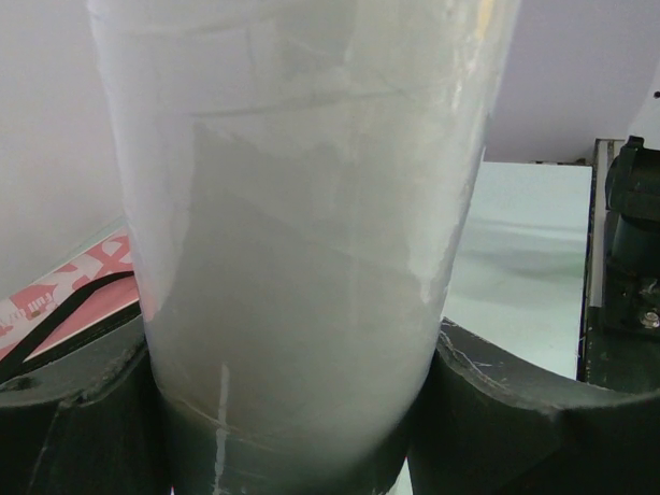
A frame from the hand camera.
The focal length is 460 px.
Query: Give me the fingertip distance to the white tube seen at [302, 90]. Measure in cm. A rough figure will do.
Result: roughly 10 centimetres
